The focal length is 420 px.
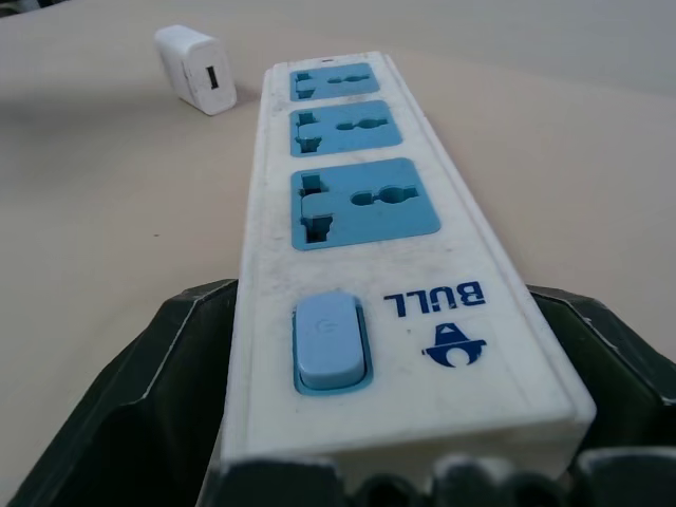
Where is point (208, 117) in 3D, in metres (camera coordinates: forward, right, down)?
(0.238, -0.071, -0.078)

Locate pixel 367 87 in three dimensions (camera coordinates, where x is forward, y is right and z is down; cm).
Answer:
(14.7, 1.2, -5.9)

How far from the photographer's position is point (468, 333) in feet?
0.228

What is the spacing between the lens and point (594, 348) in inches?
2.53

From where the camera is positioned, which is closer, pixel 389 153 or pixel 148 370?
pixel 148 370

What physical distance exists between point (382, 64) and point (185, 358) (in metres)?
0.141

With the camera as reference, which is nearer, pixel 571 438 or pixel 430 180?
pixel 571 438

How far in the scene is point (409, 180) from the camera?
0.100 m

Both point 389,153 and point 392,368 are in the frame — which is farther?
point 389,153

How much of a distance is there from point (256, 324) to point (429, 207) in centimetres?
4.5

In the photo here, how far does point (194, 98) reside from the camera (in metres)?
0.226

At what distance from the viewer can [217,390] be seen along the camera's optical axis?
0.235 feet

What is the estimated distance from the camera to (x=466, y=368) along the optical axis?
0.214ft

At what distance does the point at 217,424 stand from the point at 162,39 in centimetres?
22.2

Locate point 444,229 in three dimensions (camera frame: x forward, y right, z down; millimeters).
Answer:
(85, 23, -5)

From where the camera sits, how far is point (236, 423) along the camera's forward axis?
61 mm

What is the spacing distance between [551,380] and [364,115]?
94 mm

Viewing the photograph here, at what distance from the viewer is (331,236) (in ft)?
0.283

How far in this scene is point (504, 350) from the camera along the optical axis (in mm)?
67

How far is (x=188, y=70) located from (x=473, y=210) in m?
0.185
